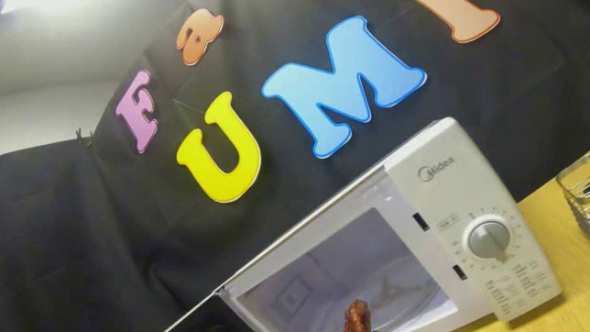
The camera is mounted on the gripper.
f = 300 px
Prompt: Give the range difference of point [143, 231] relative to point [360, 221]. Use m.
Response: 0.822

Prompt: How far is point [192, 225] from me, looking through this camera, in m?
Response: 0.978

Prompt: Give me the depth of point [234, 172]. Use m.
Response: 0.883

Prompt: How far back from the lens is point [370, 178], in m?
Response: 0.255

